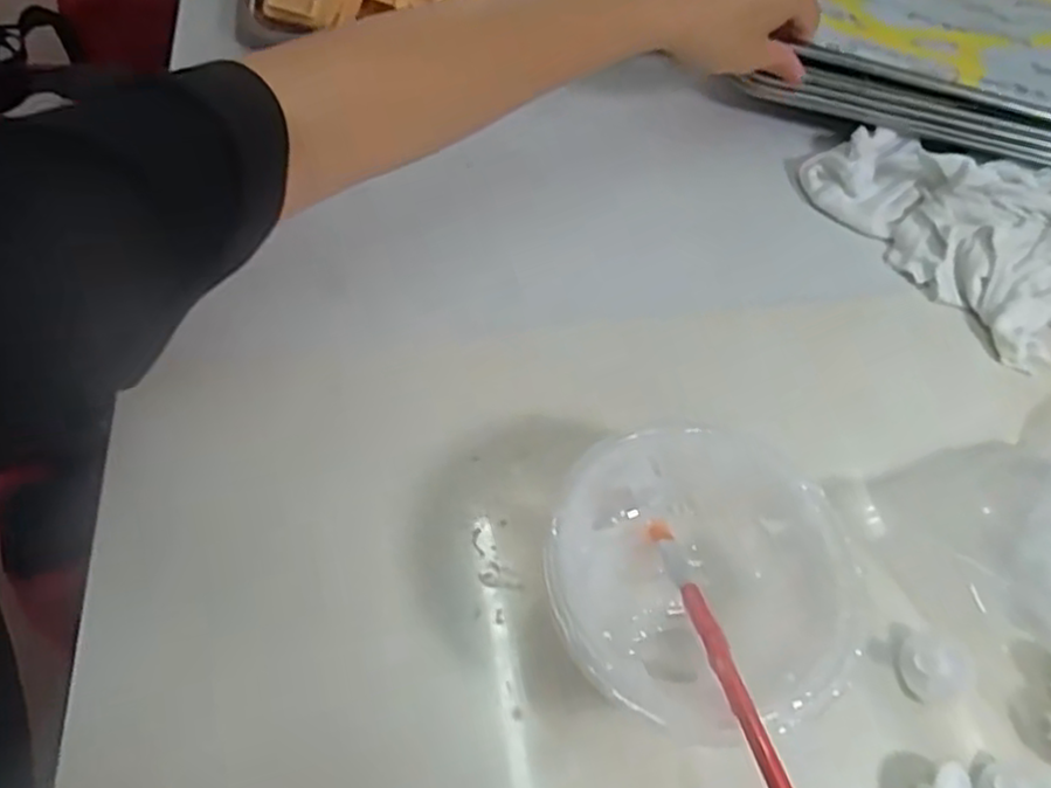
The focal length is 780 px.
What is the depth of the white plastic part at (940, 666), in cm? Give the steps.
Edge pixels: (896, 666), (973, 667)
Actual size ≈ 3.1 cm
Size in pixels = √((973 − 896)² + (667 − 666)²) = 77 px
Depth = focal length × actual size ÷ size in pixels = 780 × 3.1 ÷ 77 = 31.4 cm
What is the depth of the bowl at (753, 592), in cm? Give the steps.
Edge pixels: (546, 585), (856, 585)
Actual size ≈ 12.2 cm
Size in pixels = 856 − 546 = 310 px
Depth = focal length × actual size ÷ size in pixels = 780 × 12.2 ÷ 310 = 30.7 cm
